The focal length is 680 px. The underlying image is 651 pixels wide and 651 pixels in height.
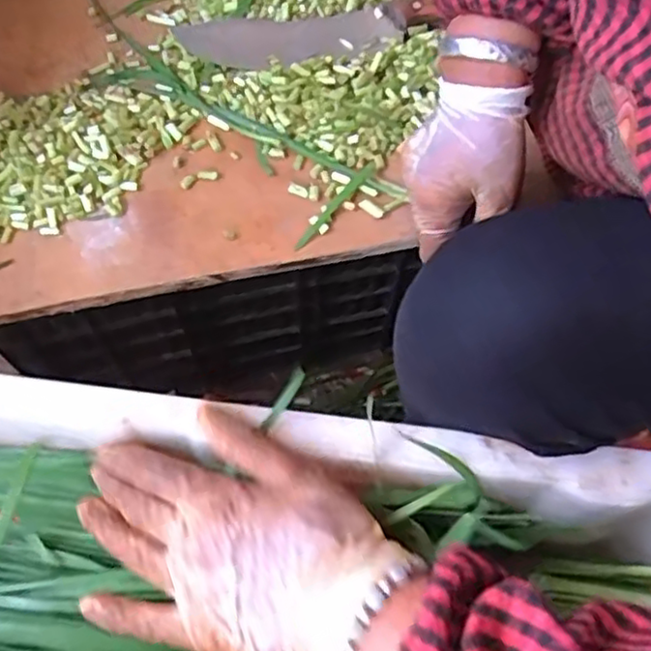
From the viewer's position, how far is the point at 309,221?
51.5 centimetres

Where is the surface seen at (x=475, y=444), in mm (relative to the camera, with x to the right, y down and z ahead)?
(77, 61, 369)

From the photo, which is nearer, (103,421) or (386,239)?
(103,421)

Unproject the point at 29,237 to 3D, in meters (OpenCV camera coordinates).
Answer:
(-0.231, -0.068, 0.507)

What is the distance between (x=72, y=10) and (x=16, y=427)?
1.470 ft

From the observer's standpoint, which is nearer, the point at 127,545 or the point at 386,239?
the point at 127,545

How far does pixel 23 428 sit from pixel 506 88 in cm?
35.7

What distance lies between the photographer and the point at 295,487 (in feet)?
1.096

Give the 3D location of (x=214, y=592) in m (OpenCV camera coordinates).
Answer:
(-0.054, 0.126, 0.335)

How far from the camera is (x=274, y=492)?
13.27 inches

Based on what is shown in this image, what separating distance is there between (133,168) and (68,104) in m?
0.100

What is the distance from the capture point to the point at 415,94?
1.852 feet

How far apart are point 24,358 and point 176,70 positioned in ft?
0.973

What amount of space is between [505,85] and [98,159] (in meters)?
0.316

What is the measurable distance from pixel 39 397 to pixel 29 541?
7.9 centimetres

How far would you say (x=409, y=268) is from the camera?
0.608 m

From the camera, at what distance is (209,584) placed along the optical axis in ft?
1.099

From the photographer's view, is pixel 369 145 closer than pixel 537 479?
No

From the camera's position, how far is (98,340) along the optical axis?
0.589m

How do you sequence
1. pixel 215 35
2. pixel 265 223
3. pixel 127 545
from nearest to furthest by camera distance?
pixel 127 545 < pixel 265 223 < pixel 215 35

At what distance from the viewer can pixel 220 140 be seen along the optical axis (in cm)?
55.0

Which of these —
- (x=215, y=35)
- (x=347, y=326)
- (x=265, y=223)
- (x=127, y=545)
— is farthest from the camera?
(x=347, y=326)

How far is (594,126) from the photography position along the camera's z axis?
0.394 m
